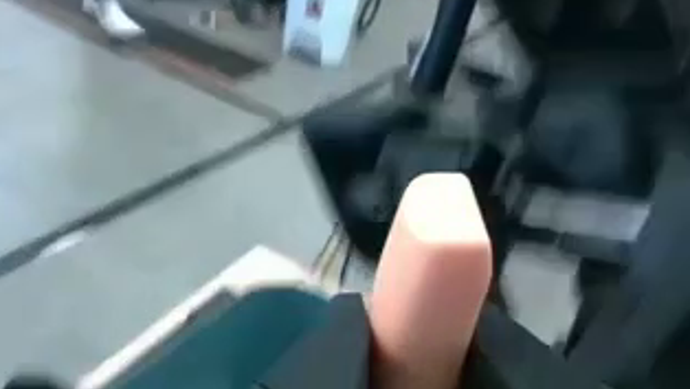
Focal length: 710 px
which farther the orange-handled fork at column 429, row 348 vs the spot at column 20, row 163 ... spot at column 20, row 163
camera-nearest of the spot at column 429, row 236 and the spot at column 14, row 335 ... spot at column 429, row 236
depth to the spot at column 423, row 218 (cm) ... 8.7
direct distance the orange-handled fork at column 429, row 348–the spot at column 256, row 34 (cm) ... 410.7
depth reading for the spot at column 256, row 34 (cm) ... 405.6
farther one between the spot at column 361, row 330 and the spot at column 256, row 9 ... spot at column 256, row 9
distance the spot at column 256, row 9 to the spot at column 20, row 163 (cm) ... 226.6
